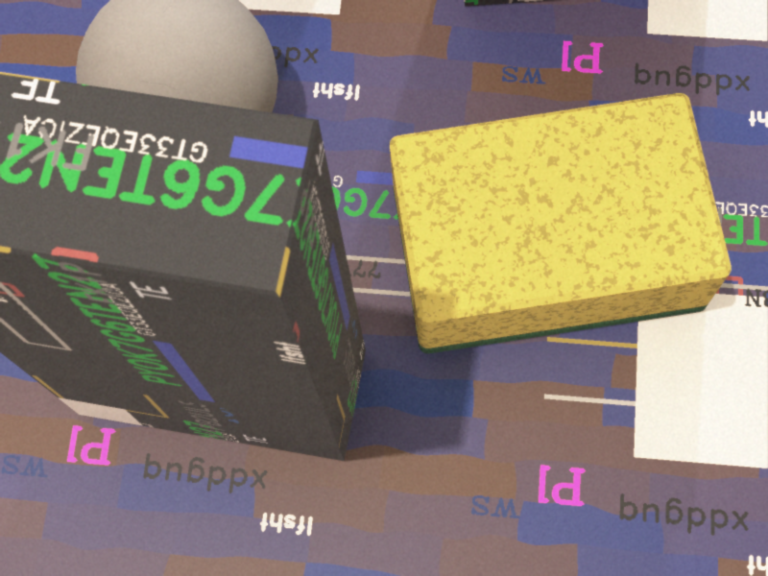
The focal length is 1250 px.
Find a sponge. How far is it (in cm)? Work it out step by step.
Position in the image: (557, 223)
Opposite edges: (403, 246), (713, 198)
Size in the image = sqrt((713 - 403)^2 + (246 - 198)^2) = 314 px
Real size ≈ 9.9 cm
Distance = focal length * real size / size in the image = 1250 * 9.9 / 314 = 39.4 cm
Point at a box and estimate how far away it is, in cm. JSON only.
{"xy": [177, 265], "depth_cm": 24.4}
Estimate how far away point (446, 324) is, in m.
0.39
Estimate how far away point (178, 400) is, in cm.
36.4
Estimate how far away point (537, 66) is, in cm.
45.4
